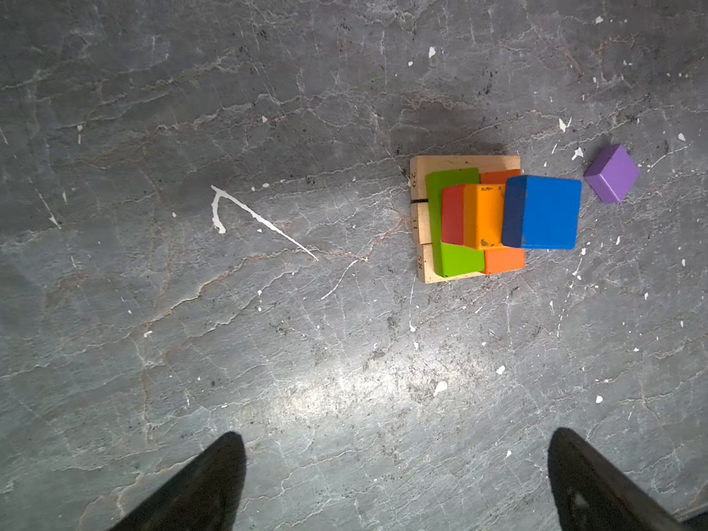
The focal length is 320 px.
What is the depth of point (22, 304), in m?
0.164
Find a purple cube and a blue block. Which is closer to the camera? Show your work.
Purple cube: pixel (613, 173), depth ≈ 24.1 cm
Blue block: pixel (540, 200), depth ≈ 13.9 cm
Depths: 13.9 < 24.1
Answer: blue block
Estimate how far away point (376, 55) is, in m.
0.196
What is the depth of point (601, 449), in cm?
30.0
